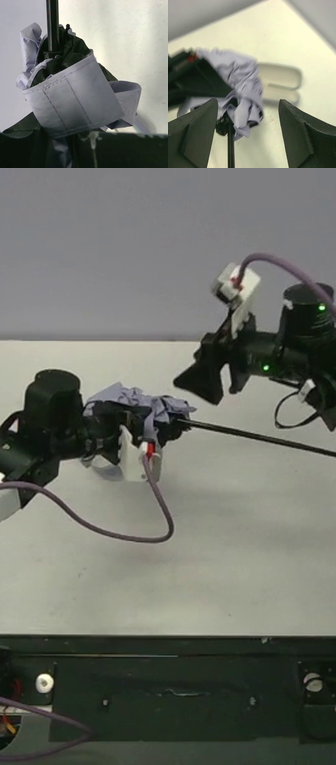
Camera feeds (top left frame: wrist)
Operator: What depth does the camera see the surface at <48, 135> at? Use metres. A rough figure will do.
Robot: 0.07 metres.
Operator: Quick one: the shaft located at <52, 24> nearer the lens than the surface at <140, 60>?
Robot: Yep.
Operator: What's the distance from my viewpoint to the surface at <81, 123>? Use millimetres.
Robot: 76 millimetres.
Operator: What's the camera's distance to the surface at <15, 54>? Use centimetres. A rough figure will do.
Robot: 55 centimetres.
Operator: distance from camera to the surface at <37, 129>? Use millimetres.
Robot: 74 millimetres.
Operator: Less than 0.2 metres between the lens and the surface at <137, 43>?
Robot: Nope.
